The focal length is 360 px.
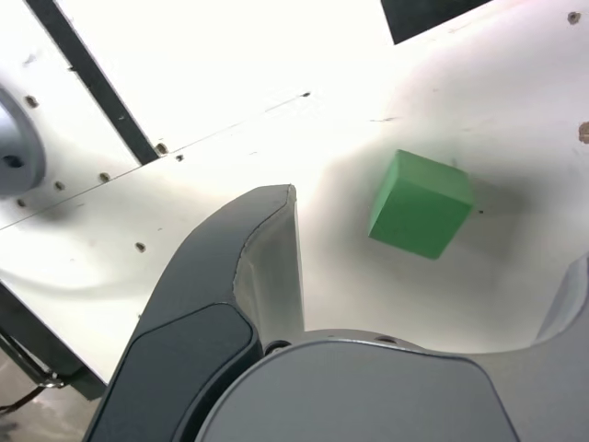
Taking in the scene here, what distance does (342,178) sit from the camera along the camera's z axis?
226 mm

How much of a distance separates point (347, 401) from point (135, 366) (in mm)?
39

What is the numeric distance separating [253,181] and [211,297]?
17.4 centimetres

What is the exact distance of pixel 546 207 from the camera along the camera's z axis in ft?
0.666

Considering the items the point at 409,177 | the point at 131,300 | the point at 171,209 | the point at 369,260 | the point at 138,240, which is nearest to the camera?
the point at 409,177

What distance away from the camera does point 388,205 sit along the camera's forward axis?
184mm

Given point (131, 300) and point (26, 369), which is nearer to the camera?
point (131, 300)

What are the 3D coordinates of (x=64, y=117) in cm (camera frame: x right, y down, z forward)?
(-16.3, -7.5, 25.5)

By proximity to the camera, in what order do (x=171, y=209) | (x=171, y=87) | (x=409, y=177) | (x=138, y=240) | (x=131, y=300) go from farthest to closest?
(x=131, y=300) → (x=138, y=240) → (x=171, y=209) → (x=171, y=87) → (x=409, y=177)

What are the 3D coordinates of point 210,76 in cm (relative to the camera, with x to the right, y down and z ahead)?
(-4.8, -8.6, 21.2)

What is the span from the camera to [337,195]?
234mm

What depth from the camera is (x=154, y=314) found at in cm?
7.5

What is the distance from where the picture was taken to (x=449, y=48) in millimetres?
174

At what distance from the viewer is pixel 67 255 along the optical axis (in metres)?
0.345

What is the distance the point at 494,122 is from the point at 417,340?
0.584 feet

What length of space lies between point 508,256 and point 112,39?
27.8 cm

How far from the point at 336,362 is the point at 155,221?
0.852 ft

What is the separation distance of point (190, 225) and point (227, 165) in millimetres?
67

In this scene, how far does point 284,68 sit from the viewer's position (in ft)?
0.652

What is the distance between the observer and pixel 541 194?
200 millimetres

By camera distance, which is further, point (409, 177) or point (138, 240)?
point (138, 240)

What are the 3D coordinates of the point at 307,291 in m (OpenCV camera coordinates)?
(0.013, 0.056, 0.288)

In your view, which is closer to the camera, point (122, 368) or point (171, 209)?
point (122, 368)
